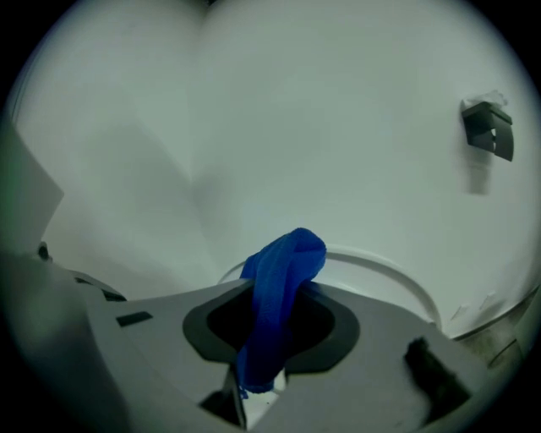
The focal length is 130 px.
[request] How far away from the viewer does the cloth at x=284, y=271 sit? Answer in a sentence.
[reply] The camera is separated from the cloth at x=284, y=271 by 7.8 cm.
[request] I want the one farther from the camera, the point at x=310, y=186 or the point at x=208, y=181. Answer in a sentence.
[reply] Of the point at x=310, y=186 and the point at x=208, y=181, the camera is farther from the point at x=208, y=181.
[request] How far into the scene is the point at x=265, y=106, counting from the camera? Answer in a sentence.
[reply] Along the camera's viewing axis, the point at x=265, y=106 is 32.5 cm out.
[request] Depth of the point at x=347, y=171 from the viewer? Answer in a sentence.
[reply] The camera is separated from the point at x=347, y=171 by 28.1 cm.
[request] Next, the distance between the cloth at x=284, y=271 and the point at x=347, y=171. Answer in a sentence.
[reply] The real-world distance between the cloth at x=284, y=271 and the point at x=347, y=171 is approximately 30.9 cm.
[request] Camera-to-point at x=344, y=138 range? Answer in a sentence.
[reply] From the viewpoint of this photo, the point at x=344, y=138 is 26.3 cm away.
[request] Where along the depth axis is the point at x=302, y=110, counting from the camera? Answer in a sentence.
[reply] Measured from the camera, the point at x=302, y=110 is 28.5 cm away.
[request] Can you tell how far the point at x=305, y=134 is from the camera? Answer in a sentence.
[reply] From the lens, the point at x=305, y=134 is about 30.2 cm away.
